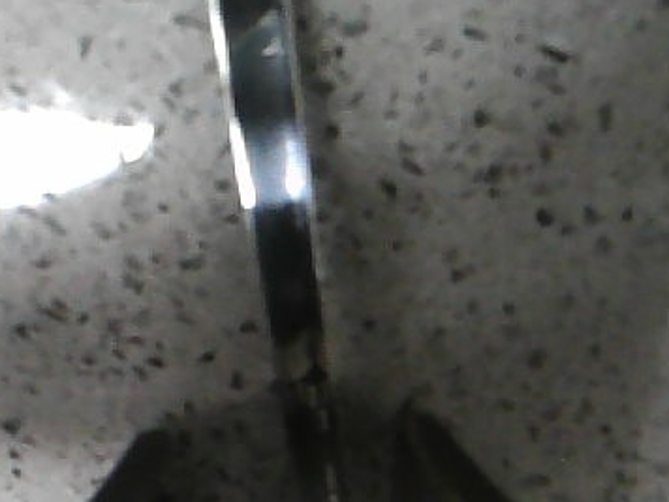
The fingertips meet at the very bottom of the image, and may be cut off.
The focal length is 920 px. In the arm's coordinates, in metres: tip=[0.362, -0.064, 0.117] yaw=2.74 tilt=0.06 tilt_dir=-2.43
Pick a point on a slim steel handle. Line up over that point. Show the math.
Slim steel handle: at (273, 188)
Spot straight below the gripper: (292, 472)
Gap right in the picture ≈ -0.001 m
Gap up in the picture ≈ 0.039 m
Picture right, in the arm's axes = (cos(yaw), sin(yaw)) = (cos(2.74), sin(2.74)) = (-0.920, 0.391)
Picture up, in the arm's axes = (-sin(yaw), cos(yaw)) = (-0.391, -0.920)
Move = gap right × picture right + gap up × picture up = -0.001 × (-0.920, 0.391) + 0.039 × (-0.391, -0.920) = (-0.014, -0.036) m
Goal = tip + move = (0.362, -0.064) + (-0.014, -0.036) = (0.348, -0.100) m
Distance to move = √((-0.014)² + (-0.036)²) = 0.039 m
Lined up before moving (within 0.02 m)? 0.039 ≥ 0.02, so no
